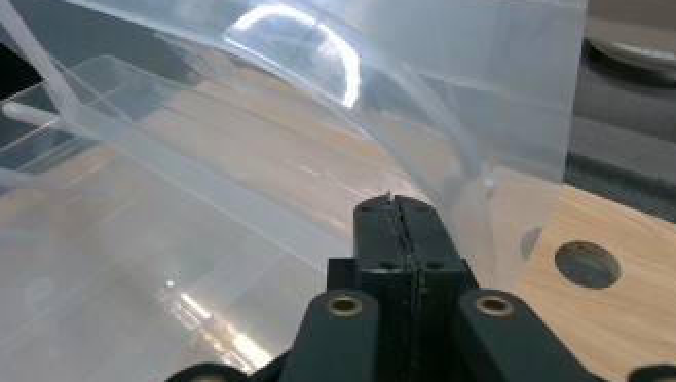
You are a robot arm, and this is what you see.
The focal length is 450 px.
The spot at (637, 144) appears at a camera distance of 134.9 centimeters.
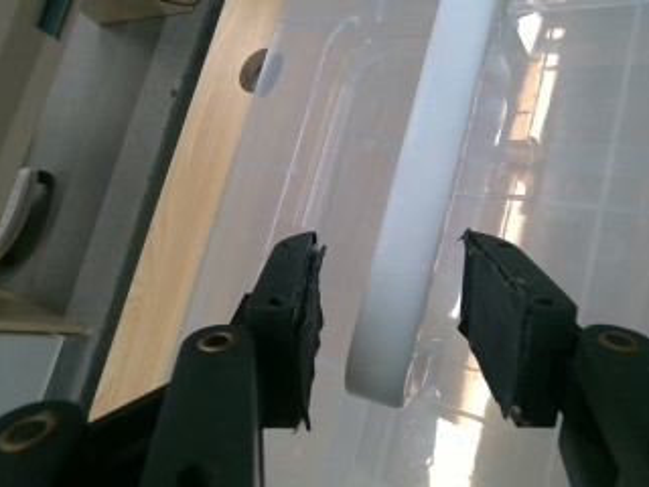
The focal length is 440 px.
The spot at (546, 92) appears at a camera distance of 29.9 centimeters.
